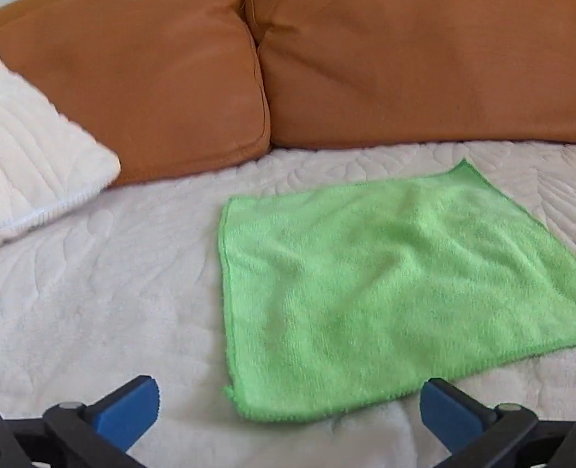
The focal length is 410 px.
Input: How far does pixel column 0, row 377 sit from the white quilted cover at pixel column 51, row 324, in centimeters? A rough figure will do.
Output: 5 cm
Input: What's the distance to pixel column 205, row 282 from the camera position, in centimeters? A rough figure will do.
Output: 26 cm
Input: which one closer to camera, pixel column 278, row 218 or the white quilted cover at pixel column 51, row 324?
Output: The white quilted cover at pixel column 51, row 324
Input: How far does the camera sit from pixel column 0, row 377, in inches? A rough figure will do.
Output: 8 in
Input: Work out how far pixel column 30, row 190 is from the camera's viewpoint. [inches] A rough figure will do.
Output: 13 in
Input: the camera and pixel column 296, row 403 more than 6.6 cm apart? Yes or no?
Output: Yes
